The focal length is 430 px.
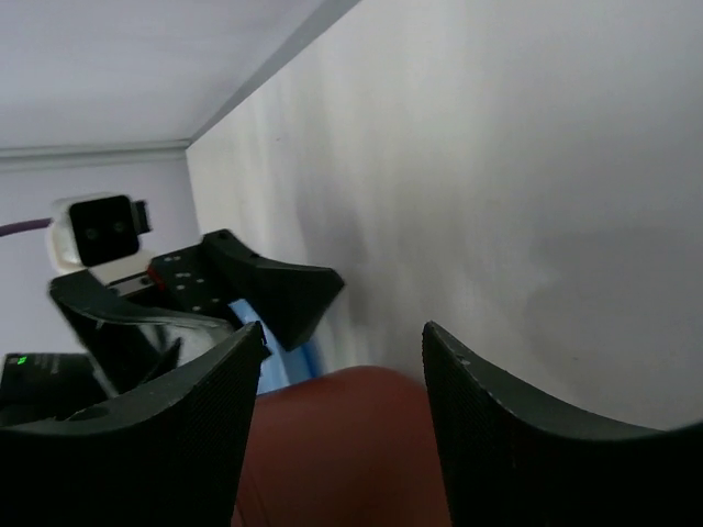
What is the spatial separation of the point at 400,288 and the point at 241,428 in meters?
0.12

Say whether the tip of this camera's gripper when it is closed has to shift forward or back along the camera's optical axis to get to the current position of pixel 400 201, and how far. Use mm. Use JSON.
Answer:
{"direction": "forward", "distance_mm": 52}

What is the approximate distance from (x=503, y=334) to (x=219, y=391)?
0.349 feet

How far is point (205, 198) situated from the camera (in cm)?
61.0

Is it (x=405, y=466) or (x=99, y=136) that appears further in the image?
(x=99, y=136)

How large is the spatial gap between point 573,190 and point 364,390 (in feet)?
0.34

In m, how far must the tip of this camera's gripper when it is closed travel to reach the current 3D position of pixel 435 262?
0.06

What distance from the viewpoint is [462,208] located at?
16.7 cm

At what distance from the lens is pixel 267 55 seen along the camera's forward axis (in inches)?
12.50

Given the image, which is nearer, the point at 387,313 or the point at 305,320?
the point at 387,313

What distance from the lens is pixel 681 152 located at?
100 millimetres

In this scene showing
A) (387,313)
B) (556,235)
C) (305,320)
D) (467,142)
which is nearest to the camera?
(556,235)

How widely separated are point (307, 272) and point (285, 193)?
0.11 meters

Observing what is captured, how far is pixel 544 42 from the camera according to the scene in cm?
12.5

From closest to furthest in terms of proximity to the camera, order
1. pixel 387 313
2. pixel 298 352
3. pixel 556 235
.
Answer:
pixel 556 235 < pixel 387 313 < pixel 298 352

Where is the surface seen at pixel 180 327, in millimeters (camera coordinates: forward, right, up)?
(193, -77, -27)

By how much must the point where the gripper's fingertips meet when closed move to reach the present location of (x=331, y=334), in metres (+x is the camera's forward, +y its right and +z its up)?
(0.153, -0.010, -0.027)

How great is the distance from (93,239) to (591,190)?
275 millimetres

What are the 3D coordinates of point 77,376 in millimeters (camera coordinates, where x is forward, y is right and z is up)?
(270, -174, -69)

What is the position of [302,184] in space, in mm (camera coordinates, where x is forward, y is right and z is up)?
(299, -34, 57)

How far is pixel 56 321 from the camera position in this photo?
66.9cm

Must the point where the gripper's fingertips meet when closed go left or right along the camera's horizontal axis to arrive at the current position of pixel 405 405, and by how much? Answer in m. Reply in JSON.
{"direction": "right", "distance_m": 0.025}

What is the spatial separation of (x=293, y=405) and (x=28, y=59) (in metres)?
0.30

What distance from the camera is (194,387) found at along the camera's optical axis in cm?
8.7

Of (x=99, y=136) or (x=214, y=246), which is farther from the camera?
(x=99, y=136)

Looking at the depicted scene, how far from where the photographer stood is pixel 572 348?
0.440 feet

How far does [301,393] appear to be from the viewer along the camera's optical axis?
0.17m
